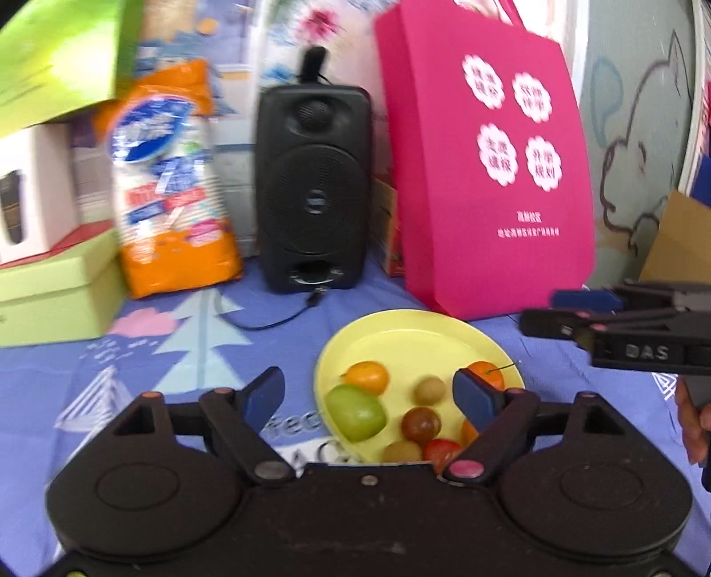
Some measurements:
Q: pixel <273, 288> vs pixel <361, 515>, which is further away
A: pixel <273, 288>
Q: closer one? pixel <608, 234> / pixel <530, 175>
A: pixel <530, 175>
Q: Tell me the distance from the viewpoint to pixel <417, 66>.
A: approx. 280 millimetres
Q: How distant is pixel <530, 175> from pixel <608, 234>?
A: approx. 623 millimetres
Q: Estimate depth: pixel <577, 516>.
A: approx. 39 millimetres
Q: How far away from the viewer does pixel <218, 205> sit?
A: approx. 349 millimetres
Q: How much is the distance from pixel <577, 516> to pixel <417, 66>?
A: approx. 364 millimetres
